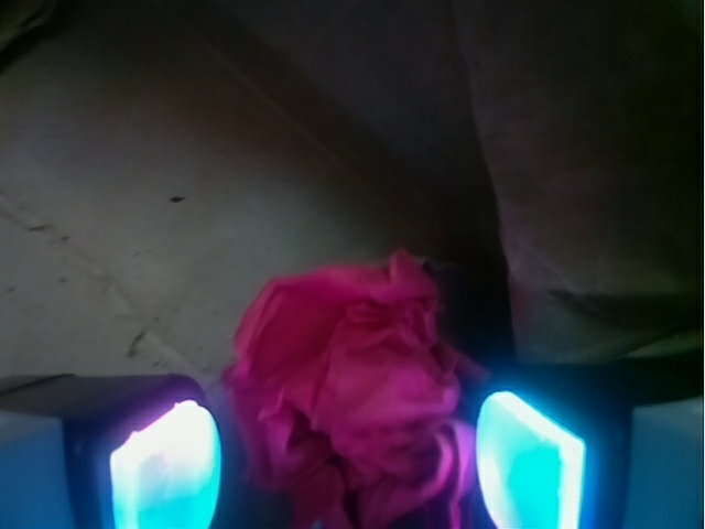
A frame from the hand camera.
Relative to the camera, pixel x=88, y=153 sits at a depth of 8.2 cm.
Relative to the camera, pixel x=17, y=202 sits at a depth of 7.6 cm.
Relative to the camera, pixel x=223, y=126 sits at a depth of 9.3 cm.
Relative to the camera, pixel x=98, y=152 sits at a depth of 8.3 cm.
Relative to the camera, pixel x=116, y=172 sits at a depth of 8.4 cm.
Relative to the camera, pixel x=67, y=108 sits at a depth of 8.1 cm.
